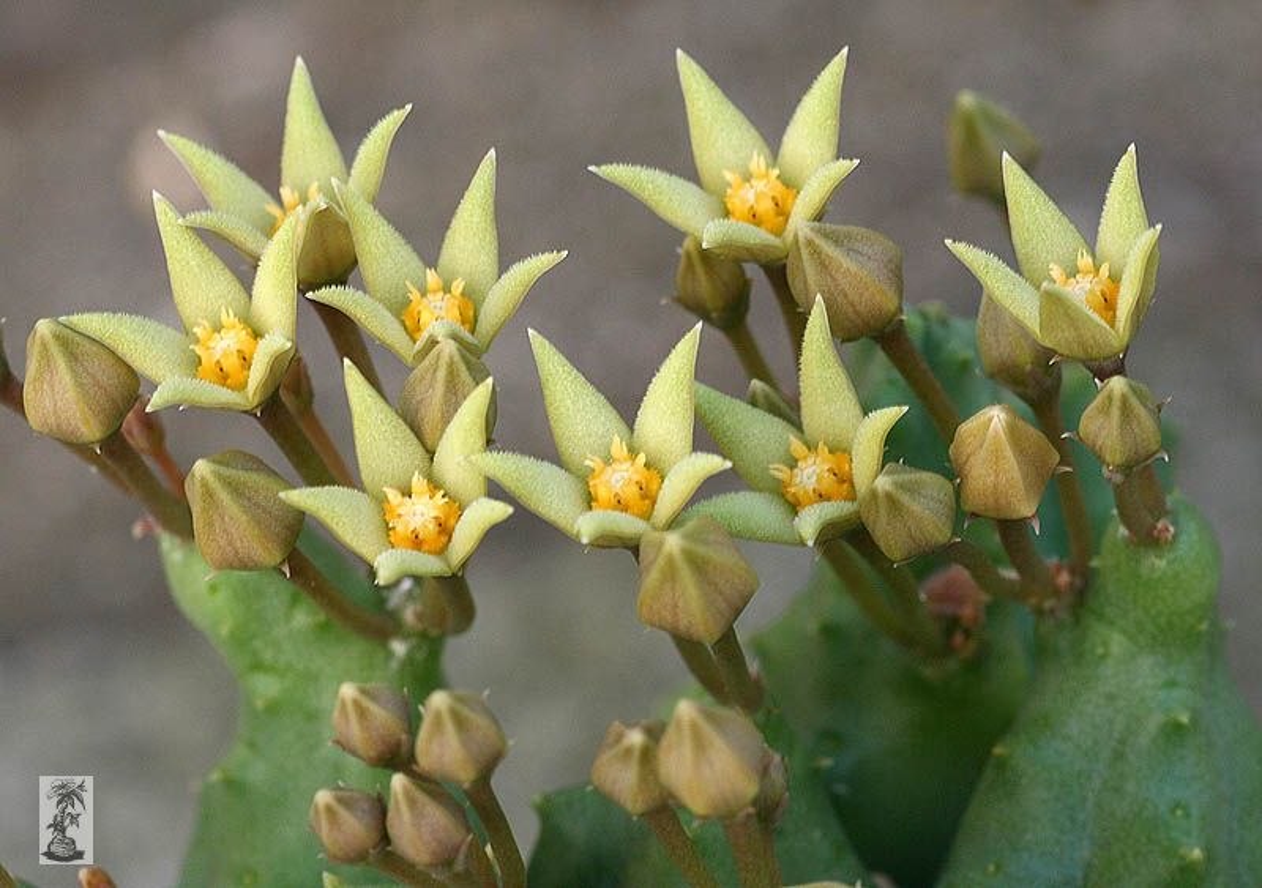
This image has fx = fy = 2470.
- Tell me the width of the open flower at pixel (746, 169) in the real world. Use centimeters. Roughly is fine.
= 2
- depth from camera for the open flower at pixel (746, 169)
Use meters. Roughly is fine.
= 0.20
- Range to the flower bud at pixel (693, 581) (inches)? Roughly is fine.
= 7
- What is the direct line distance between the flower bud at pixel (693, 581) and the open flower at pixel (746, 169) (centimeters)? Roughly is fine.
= 4
